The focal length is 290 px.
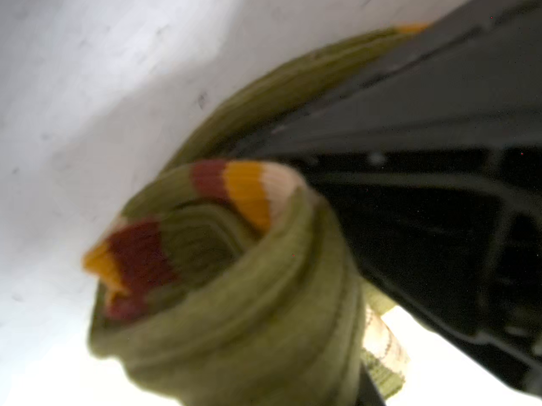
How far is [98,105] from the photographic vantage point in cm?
8.0

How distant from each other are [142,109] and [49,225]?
0.157ft

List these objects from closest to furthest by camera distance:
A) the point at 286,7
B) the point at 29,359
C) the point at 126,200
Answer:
the point at 286,7 → the point at 126,200 → the point at 29,359

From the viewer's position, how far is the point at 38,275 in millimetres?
105

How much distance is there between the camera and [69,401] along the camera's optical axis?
5.20 inches

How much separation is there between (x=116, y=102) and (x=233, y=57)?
34mm

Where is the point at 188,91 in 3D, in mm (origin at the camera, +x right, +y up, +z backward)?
(-22, 28, -79)

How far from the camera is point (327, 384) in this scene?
0.182ft

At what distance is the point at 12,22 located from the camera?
0.07 meters

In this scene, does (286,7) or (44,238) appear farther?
(44,238)

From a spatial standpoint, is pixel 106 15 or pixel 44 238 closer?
pixel 106 15

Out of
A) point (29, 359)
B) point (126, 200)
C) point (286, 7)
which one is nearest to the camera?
point (286, 7)

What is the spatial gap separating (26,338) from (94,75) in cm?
9.7

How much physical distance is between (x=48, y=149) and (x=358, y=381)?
10.2 cm

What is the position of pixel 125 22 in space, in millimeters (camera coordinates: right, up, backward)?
(-35, 42, -72)

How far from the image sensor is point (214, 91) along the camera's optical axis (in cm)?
7.9

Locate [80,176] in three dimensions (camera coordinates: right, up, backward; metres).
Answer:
(-0.055, 0.008, -0.089)

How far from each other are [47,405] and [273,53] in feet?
0.52

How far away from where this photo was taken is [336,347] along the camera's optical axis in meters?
0.06

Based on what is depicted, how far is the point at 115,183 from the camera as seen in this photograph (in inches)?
3.56

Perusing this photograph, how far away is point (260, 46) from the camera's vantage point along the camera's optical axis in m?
0.07

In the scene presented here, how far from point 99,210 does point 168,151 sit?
0.03 meters
